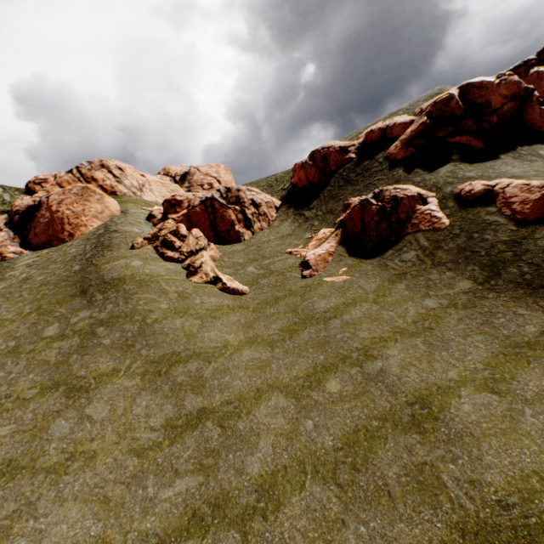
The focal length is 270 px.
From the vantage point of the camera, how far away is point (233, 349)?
13578 millimetres

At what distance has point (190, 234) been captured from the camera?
23.1 metres

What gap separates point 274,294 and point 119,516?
39.7 ft

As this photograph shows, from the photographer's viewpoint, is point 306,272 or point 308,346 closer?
point 308,346

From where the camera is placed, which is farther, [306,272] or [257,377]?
[306,272]

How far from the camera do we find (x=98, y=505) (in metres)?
8.59

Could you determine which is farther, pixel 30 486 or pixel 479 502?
pixel 30 486

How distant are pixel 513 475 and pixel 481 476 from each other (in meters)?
0.72

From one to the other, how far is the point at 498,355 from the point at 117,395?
15.4m

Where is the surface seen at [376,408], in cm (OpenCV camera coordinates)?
(374, 486, 969)

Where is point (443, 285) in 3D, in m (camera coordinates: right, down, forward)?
(8.78, 0.68, 13.94)

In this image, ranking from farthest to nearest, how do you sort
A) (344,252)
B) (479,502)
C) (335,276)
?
(344,252), (335,276), (479,502)

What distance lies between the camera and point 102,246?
22.3 metres

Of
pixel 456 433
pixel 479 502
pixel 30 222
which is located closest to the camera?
pixel 479 502

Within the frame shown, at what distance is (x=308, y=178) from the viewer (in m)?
31.2

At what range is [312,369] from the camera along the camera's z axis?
1193 cm

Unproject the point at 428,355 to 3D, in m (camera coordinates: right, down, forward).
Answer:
(6.32, 3.38, 10.97)

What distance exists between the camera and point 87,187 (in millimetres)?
28297

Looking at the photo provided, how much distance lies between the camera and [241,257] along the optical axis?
2355cm

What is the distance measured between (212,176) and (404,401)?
196ft

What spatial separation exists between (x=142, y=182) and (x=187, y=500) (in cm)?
5497

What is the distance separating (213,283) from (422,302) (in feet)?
42.2

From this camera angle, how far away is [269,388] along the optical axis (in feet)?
37.7
